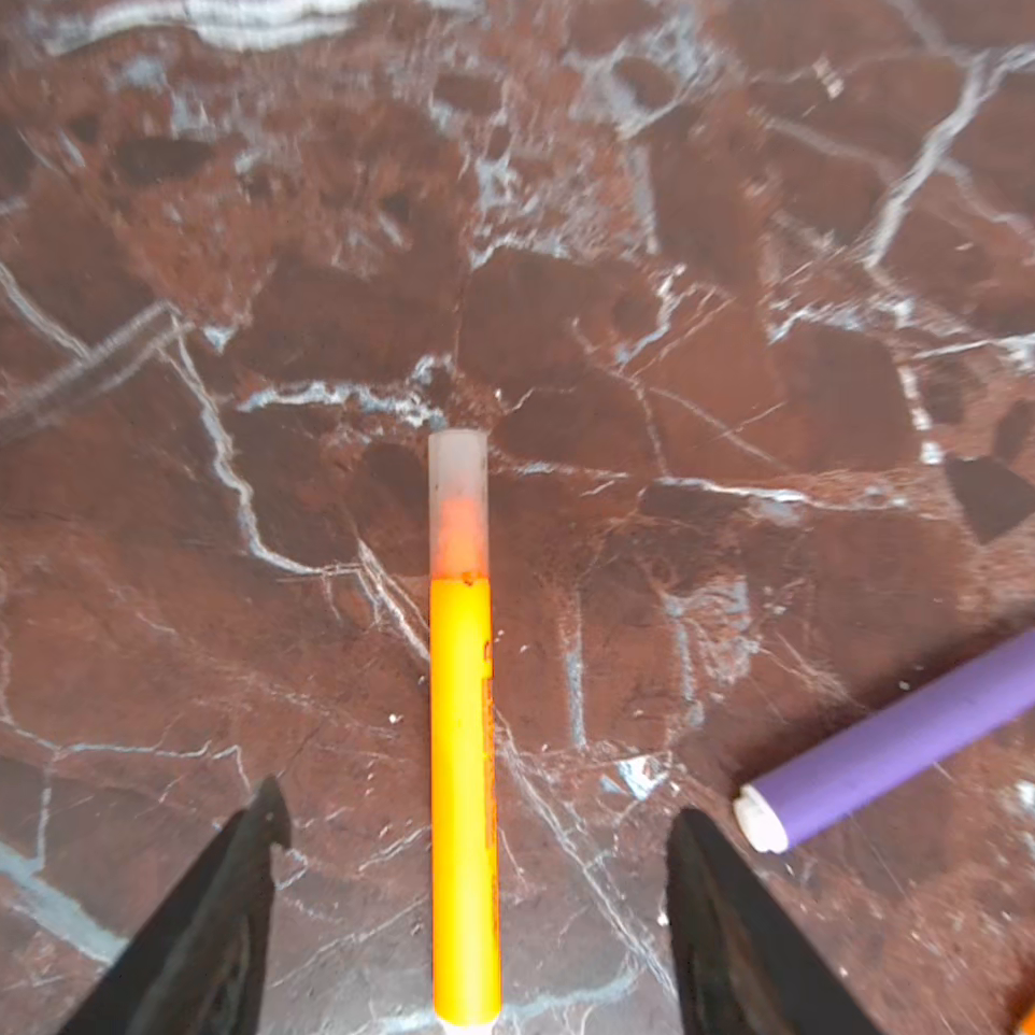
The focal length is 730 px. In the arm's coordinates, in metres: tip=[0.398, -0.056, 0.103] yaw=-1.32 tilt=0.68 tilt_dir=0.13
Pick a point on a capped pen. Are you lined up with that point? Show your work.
Capped pen: at (464, 748)
Where the gripper would land if lowered straight down: (430, 740)
Offset right in the image ~ 0.008 m
Offset up in the image ~ -0.002 m
Image right, in the arm's axes = (cos(yaw), sin(yaw)) = (cos(-1.32), sin(-1.32)) = (0.248, -0.969)
Image up, in the arm's axes = (-sin(yaw), cos(yaw)) = (0.969, 0.248)
Move = offset right * image right + offset up * image up = 0.008 * (0.248, -0.969) + (-0.002) * (0.969, 0.248) = (0.000, -0.008) m
Goal = tip + move = (0.398, -0.056) + (0.000, -0.008) = (0.398, -0.064) m
Length of the move = sqrt(0.000**2 + (-0.008)**2) = 0.008 m
Lined up (within 0.02 m)? 0.008 < 0.02, so yes
